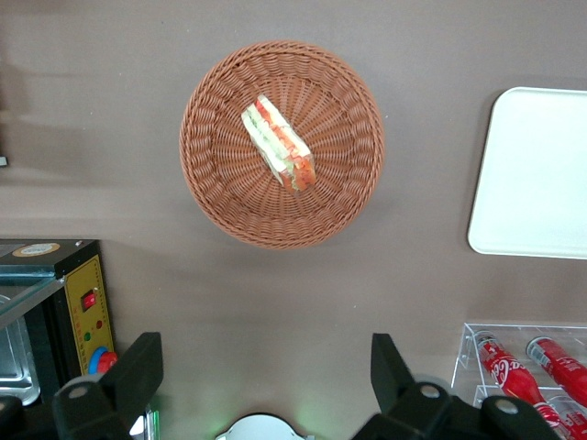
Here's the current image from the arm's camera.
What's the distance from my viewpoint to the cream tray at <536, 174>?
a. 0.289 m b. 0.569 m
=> b. 0.569 m
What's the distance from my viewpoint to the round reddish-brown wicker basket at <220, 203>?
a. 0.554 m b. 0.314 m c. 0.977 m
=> a. 0.554 m
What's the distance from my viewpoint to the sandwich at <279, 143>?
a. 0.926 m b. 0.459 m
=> b. 0.459 m
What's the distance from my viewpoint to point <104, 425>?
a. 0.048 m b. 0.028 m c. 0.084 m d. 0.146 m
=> c. 0.084 m
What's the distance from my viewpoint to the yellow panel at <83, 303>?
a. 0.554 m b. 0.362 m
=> a. 0.554 m
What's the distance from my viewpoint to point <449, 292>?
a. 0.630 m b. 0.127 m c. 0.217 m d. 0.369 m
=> a. 0.630 m
